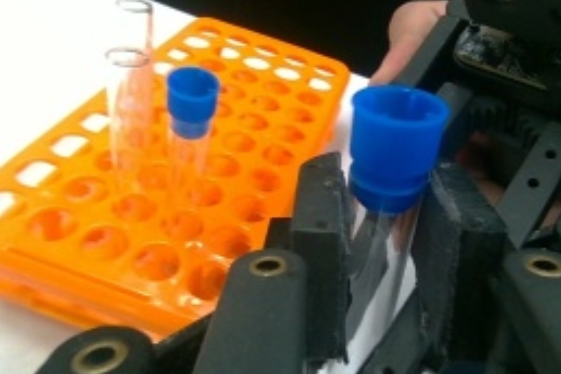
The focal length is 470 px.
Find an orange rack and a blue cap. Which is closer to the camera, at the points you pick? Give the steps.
Orange rack: pixel (57, 244), depth ≈ 18.1 cm
Blue cap: pixel (388, 148), depth ≈ 8.8 cm
Depths: 8.8 < 18.1
Answer: blue cap
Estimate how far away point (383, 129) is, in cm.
8.6
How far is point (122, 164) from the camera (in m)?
0.19
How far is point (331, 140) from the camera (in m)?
0.34
